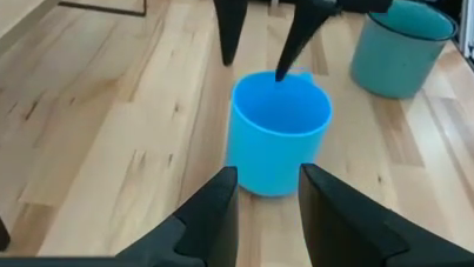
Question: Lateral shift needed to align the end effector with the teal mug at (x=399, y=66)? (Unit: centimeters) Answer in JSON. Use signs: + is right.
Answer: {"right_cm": 19.3}

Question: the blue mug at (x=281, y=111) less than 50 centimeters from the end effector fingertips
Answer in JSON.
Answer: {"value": true}

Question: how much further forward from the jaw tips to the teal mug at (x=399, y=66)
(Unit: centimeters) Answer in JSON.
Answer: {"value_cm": 36.1}

